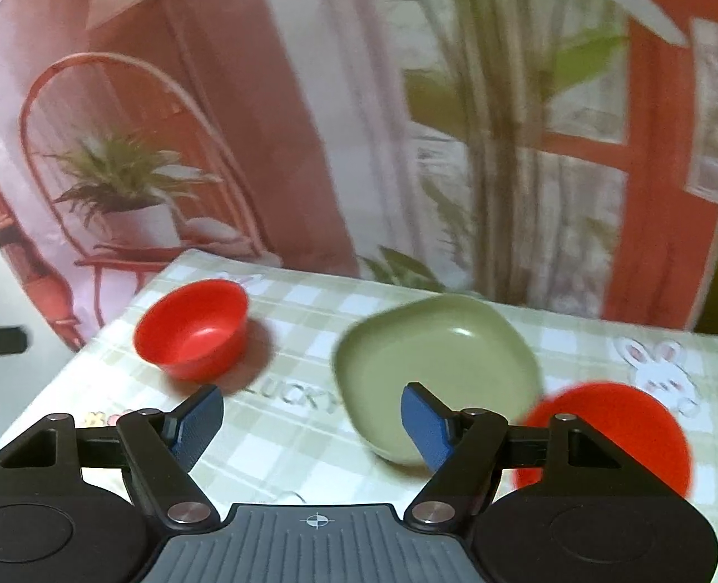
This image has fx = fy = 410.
Is the green plate seen at [435, 360] farther from the camera than the point at [150, 573], or is it the other way around? The green plate seen at [435, 360]
Give me the range from the camera to the point at [241, 375]. I need it in cm. 36.9cm
Need depth of the point at [202, 324] from the camera. I need it in cm. 41.5cm
How far away does the point at [1, 30] sit from the point where this was shot? I need it in cm. 34.1cm
Distance between the point at [1, 30] and the green plate seen at [435, 360] please
I need it in cm. 71.3cm
